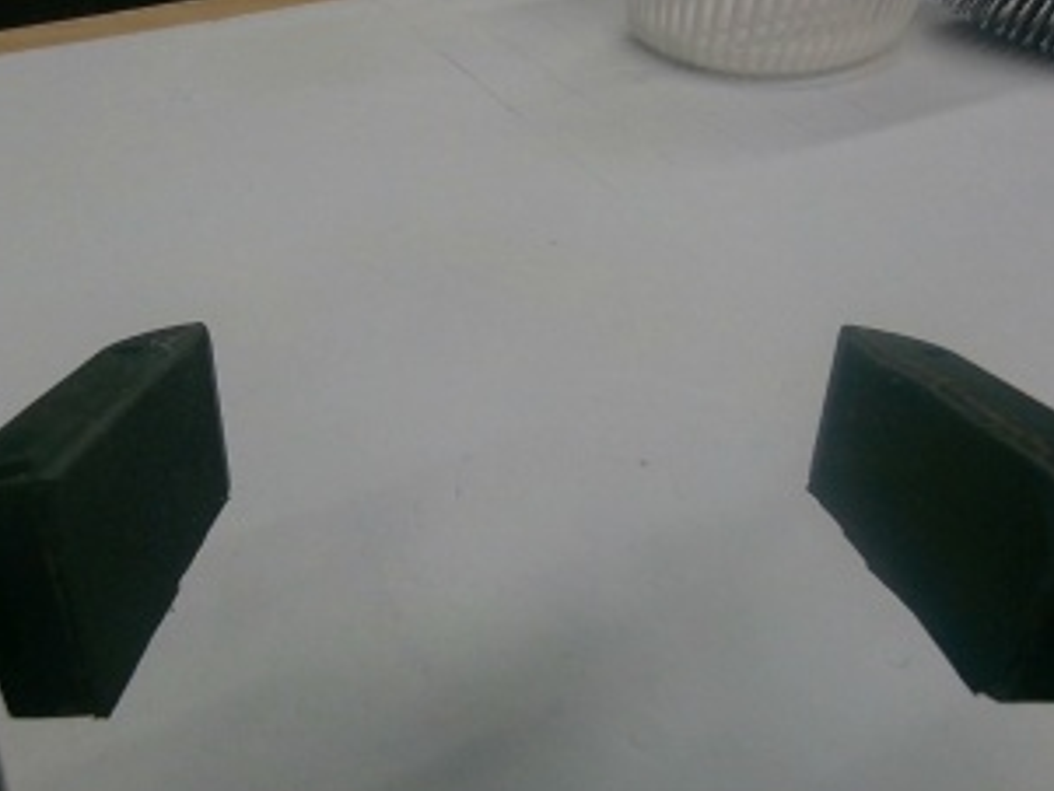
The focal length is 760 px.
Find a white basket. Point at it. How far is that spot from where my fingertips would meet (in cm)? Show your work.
Where the fingertips would meet: at (521, 384), depth ≈ 10.8 cm
White basket: at (751, 36), depth ≈ 29.7 cm
Ahead = object depth − fingertip depth = 29.7 − 10.8 = 18.9 cm
Right of the fingertips ≈ 9.9 cm
Down from the fingertips ≈ -14.5 cm
Straight-line distance = √(ahead² + right² + down²) = √(18.9² + 9.9² + (-14.5)²) = 25.8 cm
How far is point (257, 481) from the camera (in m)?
0.166
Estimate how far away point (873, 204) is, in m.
0.246
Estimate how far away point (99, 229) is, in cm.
23.6
